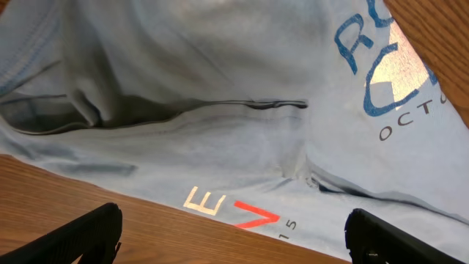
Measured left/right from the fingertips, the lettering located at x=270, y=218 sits 0.04 metres to the right.
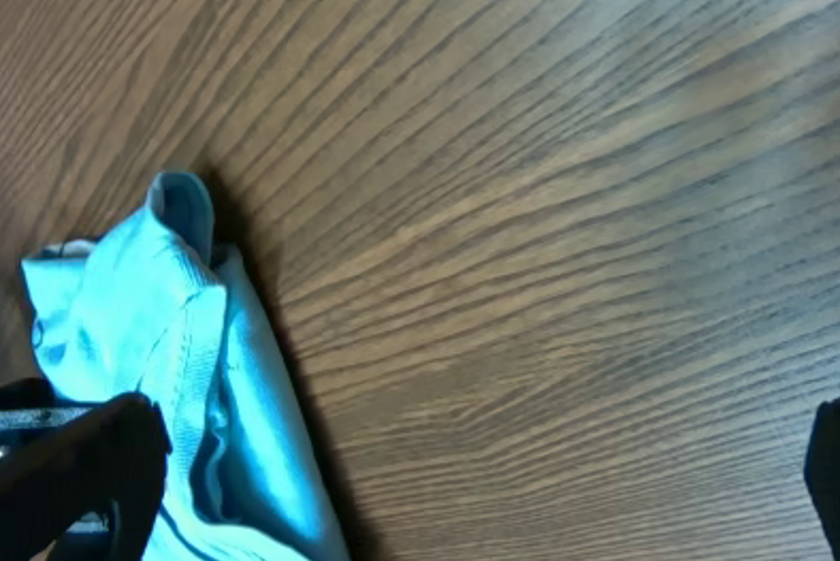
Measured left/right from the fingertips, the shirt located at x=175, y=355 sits 0.13 metres to the left.
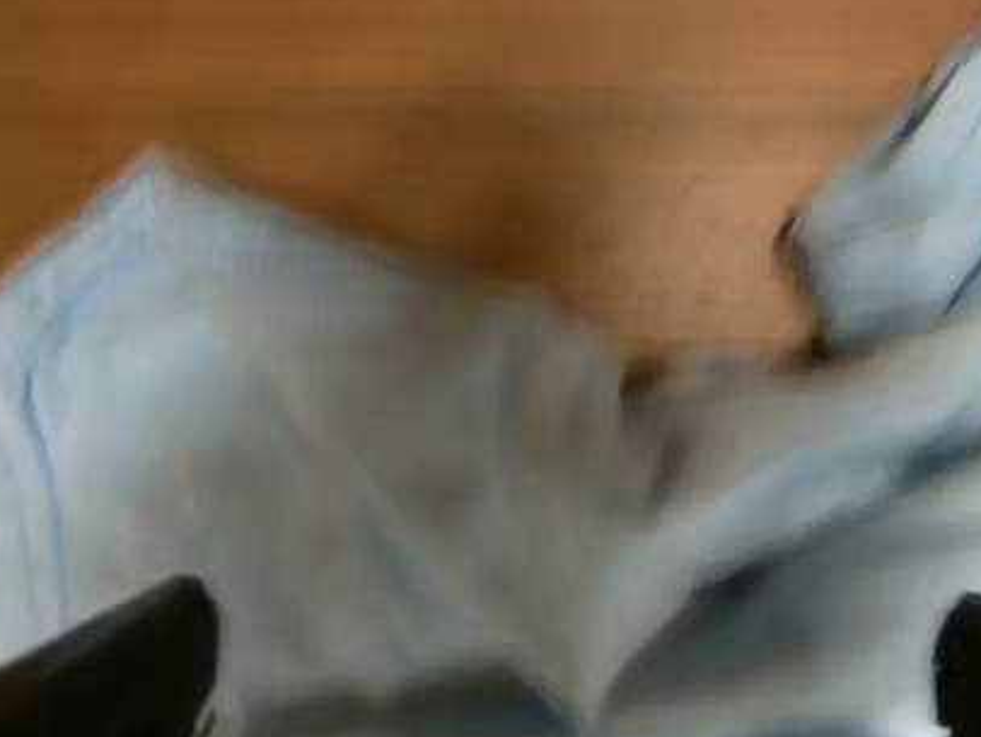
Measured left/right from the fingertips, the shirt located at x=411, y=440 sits 0.03 metres to the left.
